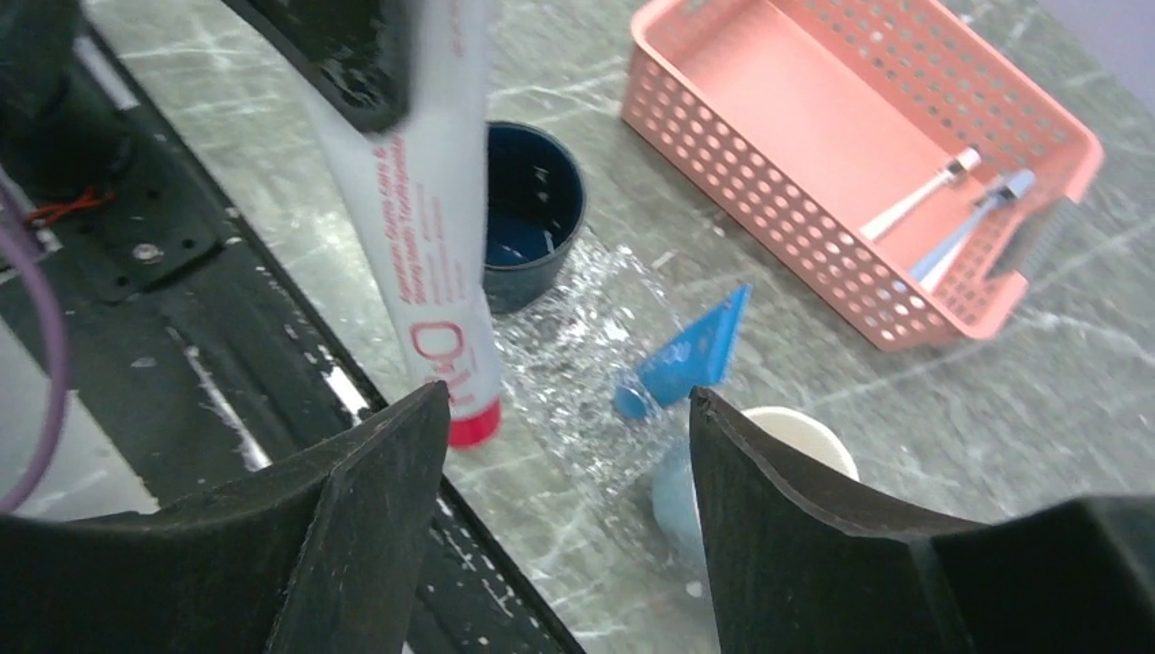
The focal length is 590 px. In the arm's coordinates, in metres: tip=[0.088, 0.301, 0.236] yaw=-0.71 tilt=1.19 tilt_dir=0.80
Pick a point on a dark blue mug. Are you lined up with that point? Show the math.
Dark blue mug: pixel (535, 176)
Going straight down, the gripper lands at: (527, 466)
Gap right in the picture ~ -0.004 m
Gap up in the picture ~ 0.167 m
Picture right, in the arm's axes = (cos(yaw), sin(yaw)) = (cos(-0.71), sin(-0.71)) = (0.758, -0.652)
Picture up, in the arm's axes = (-sin(yaw), cos(yaw)) = (0.652, 0.758)
Move = gap right * picture right + gap up * picture up = -0.004 * (0.758, -0.652) + 0.167 * (0.652, 0.758) = (0.106, 0.129) m
Goal = tip + move = (0.088, 0.301) + (0.106, 0.129) = (0.194, 0.430) m
Distance to move = sqrt(0.106**2 + 0.129**2) = 0.167 m
Lined up (within 0.02 m)? 0.167 >= 0.02, so no
